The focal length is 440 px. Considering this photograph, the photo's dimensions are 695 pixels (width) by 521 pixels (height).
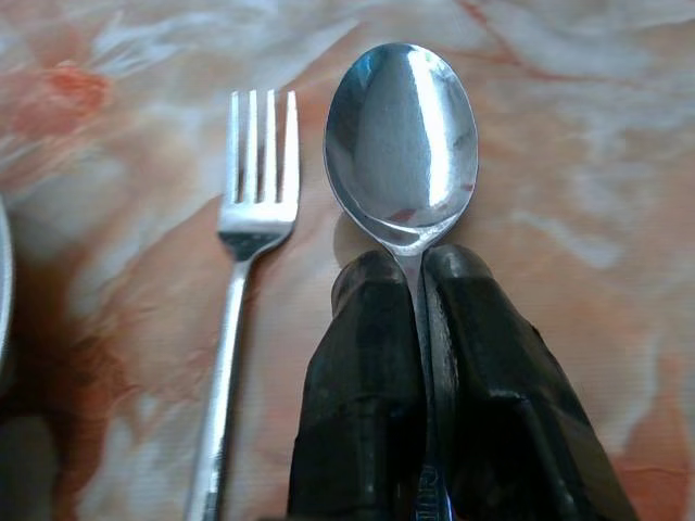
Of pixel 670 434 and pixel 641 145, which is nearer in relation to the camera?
pixel 670 434

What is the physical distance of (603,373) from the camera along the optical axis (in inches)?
4.24

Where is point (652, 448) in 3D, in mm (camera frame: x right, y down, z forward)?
(69, 44, 99)

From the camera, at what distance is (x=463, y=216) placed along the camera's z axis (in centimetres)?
12.8

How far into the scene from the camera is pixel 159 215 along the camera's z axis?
0.436 ft

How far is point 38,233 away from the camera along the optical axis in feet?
0.446

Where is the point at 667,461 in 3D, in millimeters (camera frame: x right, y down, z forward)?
(71, 46, 97)

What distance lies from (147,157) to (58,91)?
58mm

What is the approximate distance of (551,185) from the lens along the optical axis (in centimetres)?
13.7

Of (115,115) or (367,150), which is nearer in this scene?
(367,150)

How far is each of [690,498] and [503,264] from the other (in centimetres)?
6.4

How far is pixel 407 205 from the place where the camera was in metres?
0.117

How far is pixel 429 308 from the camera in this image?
86mm

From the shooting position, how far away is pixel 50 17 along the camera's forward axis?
191mm

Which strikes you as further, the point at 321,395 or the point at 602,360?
the point at 602,360

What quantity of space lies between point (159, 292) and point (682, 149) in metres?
0.170

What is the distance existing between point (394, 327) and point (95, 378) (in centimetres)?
8.8
